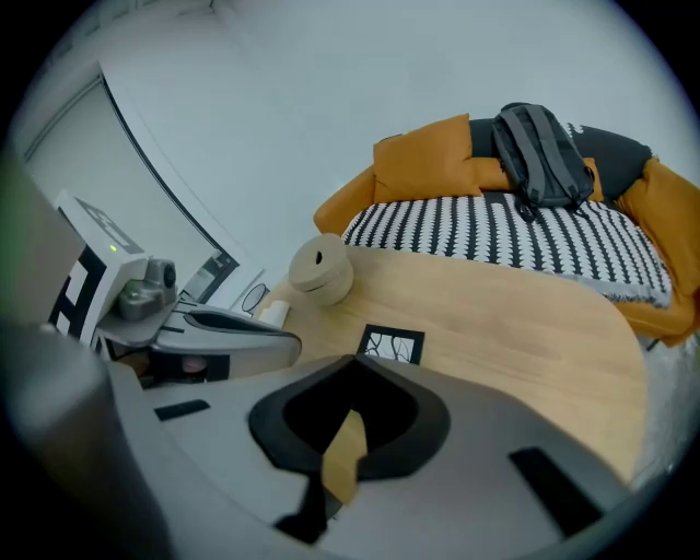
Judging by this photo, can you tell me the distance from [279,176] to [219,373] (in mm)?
1378

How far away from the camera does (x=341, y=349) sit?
1.016 feet

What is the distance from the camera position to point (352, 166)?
1082 millimetres

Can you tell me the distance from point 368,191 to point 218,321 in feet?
2.889

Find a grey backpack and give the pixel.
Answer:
(535, 152)

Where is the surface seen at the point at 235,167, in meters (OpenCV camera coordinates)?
(-0.801, -0.745, 0.857)

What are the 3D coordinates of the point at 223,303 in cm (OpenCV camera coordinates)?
(-99.0, 20.0, 106.0)

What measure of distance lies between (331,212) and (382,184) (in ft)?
1.050

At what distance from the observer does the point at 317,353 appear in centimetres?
32.5

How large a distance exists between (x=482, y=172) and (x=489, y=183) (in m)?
0.053

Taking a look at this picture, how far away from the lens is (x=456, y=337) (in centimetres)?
23.1

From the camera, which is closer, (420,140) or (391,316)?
(391,316)

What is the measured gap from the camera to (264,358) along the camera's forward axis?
0.322ft

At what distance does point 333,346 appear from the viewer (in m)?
0.322

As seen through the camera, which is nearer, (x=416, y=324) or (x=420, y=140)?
(x=416, y=324)

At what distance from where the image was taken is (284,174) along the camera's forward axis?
42.84 inches

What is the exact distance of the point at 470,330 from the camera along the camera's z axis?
22.6cm
